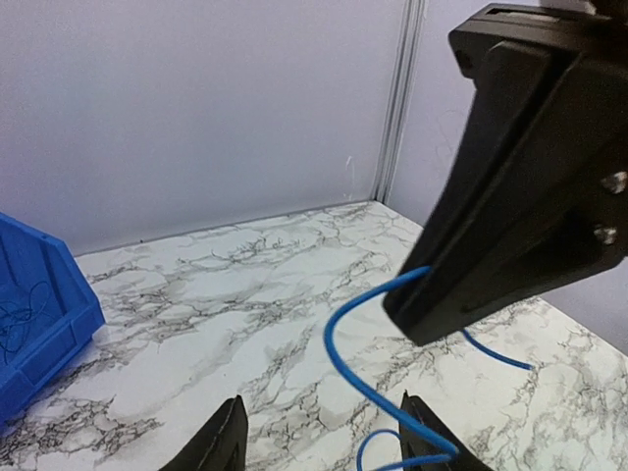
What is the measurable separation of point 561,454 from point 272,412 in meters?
0.293

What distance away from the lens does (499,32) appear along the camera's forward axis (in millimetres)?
70

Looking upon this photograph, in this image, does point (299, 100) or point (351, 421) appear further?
point (299, 100)

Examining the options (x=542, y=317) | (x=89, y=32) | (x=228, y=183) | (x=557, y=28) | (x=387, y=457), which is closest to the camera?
(x=557, y=28)

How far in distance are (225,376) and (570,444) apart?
0.365 m

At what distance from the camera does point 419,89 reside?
65.2 centimetres

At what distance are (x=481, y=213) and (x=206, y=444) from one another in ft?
0.266

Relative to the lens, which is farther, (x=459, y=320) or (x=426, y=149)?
(x=426, y=149)

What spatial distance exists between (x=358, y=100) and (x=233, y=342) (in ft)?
1.747

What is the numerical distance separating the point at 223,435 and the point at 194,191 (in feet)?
1.677

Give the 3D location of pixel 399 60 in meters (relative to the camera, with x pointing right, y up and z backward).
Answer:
(0.176, 0.400, -0.642)

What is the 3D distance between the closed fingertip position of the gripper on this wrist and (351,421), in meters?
0.203

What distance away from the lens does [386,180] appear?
2.526 ft

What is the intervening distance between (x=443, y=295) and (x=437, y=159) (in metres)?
0.658

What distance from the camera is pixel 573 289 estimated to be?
454 mm

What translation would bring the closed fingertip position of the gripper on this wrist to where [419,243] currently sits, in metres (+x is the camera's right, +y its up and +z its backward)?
(0.023, 0.053, 0.016)

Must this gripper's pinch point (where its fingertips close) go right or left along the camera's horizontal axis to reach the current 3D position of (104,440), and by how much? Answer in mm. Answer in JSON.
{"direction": "left", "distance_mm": 181}

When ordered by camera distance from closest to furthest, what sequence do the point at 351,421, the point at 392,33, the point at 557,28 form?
the point at 557,28 < the point at 351,421 < the point at 392,33

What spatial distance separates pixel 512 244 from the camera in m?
0.060

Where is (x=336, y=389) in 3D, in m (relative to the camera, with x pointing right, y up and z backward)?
(0.015, -0.140, -0.296)

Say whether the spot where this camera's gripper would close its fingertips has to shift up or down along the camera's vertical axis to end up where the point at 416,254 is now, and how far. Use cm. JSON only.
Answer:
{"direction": "up", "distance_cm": 5.0}

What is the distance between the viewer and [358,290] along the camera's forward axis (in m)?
0.443

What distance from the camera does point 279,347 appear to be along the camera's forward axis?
1.101 ft

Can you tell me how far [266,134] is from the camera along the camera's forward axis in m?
0.559

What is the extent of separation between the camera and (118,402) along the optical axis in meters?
0.238

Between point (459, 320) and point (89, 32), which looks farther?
point (89, 32)

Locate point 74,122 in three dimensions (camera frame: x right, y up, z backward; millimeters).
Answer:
(-345, 168, -356)
